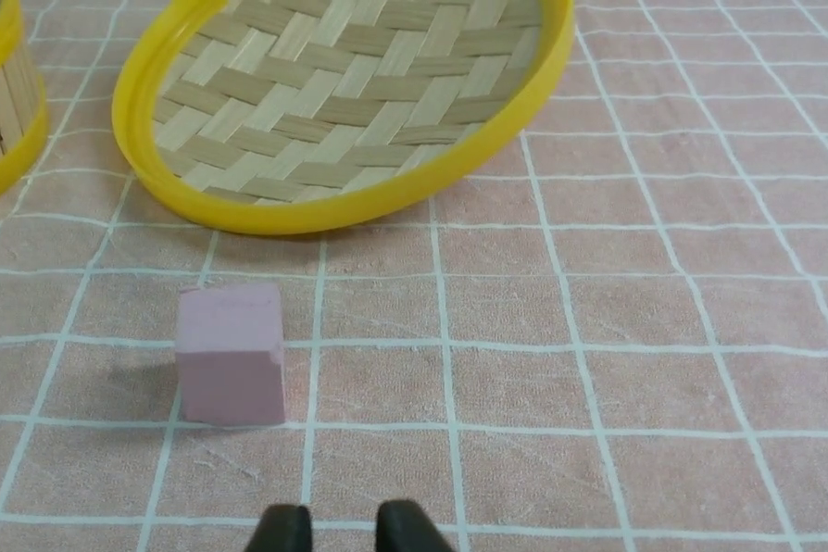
> I'm about to grab the pink-purple cube located at x=228, y=316. How wide is it, in centimetres? Roughly is fine. Say it as you would aloud.
Three centimetres
> How far is the basket located at x=310, y=109 from where the picture was taken, in centimetres? Roughly is fine. Say it as you would aloud.
Forty-two centimetres
> What's the distance to the pink-purple cube located at x=228, y=316 from the camera position, in centimetres? Roughly is fine. Say it as you would aloud.
Twenty-eight centimetres
> How long is it, the pink-purple cube located at x=228, y=316, in centimetres? Roughly is fine. Say it as you would aloud.
Five centimetres
